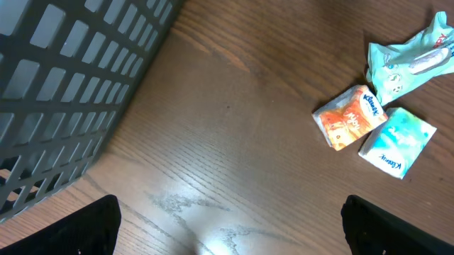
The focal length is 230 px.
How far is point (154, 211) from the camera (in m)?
0.325
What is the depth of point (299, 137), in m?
0.310
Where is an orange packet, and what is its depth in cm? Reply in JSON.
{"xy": [350, 116], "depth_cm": 27.1}
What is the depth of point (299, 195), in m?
0.312
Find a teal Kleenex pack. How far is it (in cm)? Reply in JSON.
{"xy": [396, 142], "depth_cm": 27.2}
